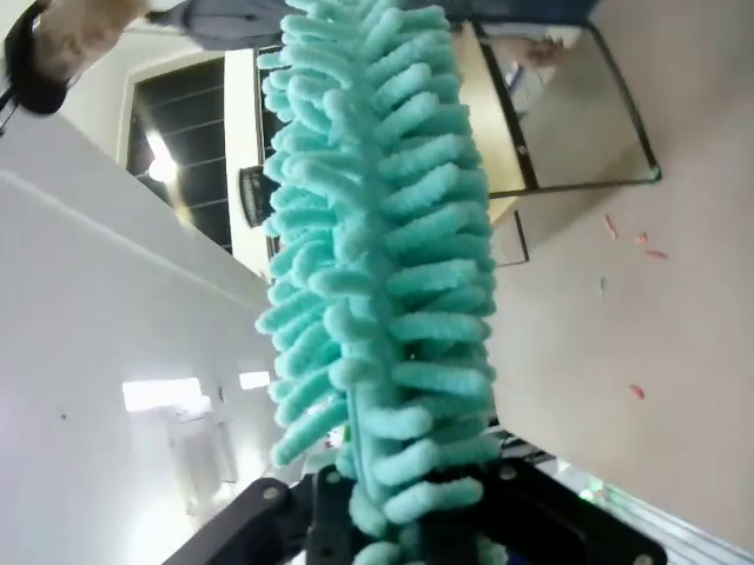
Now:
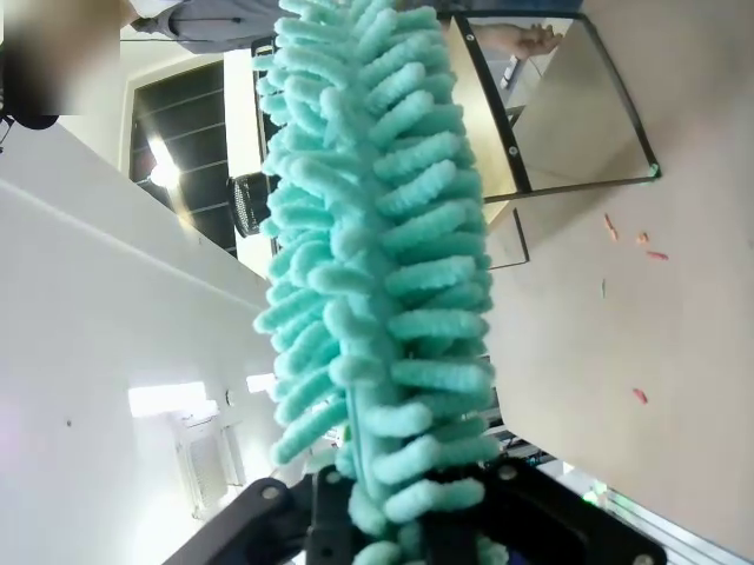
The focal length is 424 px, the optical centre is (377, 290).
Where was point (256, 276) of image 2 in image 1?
[251, 272]
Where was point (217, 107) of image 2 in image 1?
[216, 104]
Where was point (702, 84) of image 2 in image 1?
[703, 92]
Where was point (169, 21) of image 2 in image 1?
[182, 16]
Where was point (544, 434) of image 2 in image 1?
[542, 433]
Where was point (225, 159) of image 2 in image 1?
[223, 156]
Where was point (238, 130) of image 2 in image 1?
[237, 127]
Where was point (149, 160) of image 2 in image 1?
[147, 154]
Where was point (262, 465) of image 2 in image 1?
[255, 461]
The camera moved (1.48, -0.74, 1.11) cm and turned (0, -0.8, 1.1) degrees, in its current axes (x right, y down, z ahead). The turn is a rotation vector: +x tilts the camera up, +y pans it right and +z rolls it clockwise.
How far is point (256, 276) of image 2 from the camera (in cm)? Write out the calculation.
Match in image 1: (251, 272)
Lens distortion: small
Without the rotation = (251, 272) rotated by (0, 0.8, -1.1) degrees = (257, 274)
Shift in y = 274 − 276 = -2 px, too small to triangulate
Depth by eye ≈ 509.4 cm
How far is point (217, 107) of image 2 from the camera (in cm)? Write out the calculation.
Match in image 1: (216, 104)
Lens distortion: too large to triangulate
Depth by eye ≈ 558.1 cm
